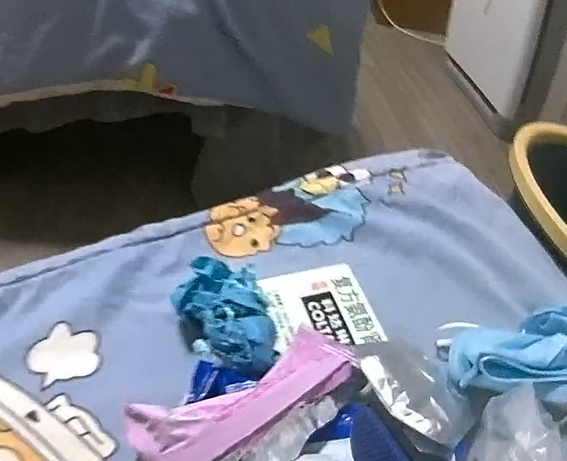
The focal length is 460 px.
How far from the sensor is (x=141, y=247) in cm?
29.6

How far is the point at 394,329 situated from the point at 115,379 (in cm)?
17.1

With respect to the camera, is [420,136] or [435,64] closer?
[420,136]

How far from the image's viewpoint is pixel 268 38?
48.7 cm

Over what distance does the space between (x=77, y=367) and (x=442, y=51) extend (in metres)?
1.390

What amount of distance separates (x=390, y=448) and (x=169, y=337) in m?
0.190

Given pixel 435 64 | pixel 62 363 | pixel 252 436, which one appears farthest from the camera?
pixel 435 64

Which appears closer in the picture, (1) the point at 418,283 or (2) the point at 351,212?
(1) the point at 418,283

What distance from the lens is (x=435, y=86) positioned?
3.594ft

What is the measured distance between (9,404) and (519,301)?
34.1cm

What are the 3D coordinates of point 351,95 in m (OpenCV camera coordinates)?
(0.090, -0.167, 0.552)

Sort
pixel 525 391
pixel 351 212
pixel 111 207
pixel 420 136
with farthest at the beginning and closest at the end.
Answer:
pixel 420 136, pixel 111 207, pixel 351 212, pixel 525 391

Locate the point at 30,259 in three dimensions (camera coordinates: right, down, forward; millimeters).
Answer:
(-352, 36, 571)

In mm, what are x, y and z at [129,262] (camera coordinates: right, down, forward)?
(-100, 20, 286)

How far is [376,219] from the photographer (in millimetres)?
337

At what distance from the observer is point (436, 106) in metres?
1.010

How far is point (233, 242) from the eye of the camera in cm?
31.5

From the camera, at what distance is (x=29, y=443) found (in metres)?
0.196

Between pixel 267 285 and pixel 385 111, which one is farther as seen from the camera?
pixel 385 111

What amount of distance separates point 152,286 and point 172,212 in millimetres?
398

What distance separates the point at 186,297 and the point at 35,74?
406mm

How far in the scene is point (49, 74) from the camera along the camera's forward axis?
481mm

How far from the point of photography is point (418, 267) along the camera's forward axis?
31.4cm
